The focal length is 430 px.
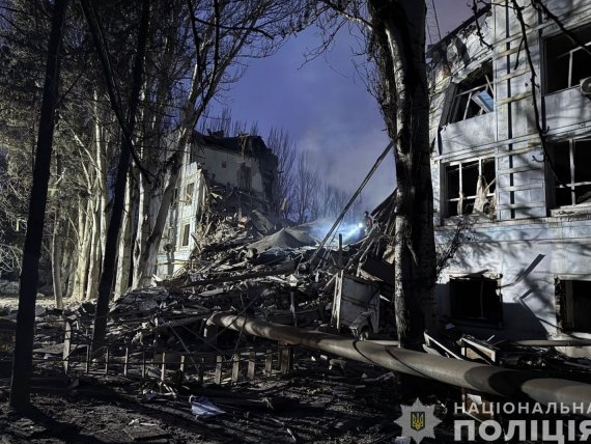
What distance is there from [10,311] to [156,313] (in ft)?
27.7

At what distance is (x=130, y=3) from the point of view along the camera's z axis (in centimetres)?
364

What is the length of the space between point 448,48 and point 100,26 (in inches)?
582

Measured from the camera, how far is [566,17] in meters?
11.5

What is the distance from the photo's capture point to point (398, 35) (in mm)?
5999

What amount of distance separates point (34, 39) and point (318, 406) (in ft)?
22.3

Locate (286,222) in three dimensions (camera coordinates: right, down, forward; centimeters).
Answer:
(-73, 4, 3537)

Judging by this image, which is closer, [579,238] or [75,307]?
[579,238]

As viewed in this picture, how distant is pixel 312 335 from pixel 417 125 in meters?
3.73

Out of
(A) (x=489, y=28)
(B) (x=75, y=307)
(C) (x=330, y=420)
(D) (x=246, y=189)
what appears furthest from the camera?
(D) (x=246, y=189)

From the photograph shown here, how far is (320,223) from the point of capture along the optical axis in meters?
31.2

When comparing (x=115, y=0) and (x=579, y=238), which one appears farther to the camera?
(x=579, y=238)

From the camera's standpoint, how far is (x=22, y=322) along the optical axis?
552 centimetres

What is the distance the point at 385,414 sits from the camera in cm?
564

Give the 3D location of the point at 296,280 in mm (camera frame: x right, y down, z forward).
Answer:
(16, 1946, 14221)

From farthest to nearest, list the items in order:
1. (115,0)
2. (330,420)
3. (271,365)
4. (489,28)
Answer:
(489,28), (271,365), (330,420), (115,0)

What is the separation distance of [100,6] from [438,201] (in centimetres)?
1255

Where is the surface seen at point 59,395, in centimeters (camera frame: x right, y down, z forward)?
(-343, 253, 623)

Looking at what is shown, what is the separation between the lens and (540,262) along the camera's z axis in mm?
11616

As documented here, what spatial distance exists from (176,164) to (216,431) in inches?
436

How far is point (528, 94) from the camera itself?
1232 cm

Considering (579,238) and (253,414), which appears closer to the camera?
(253,414)

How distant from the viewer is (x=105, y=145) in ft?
63.9
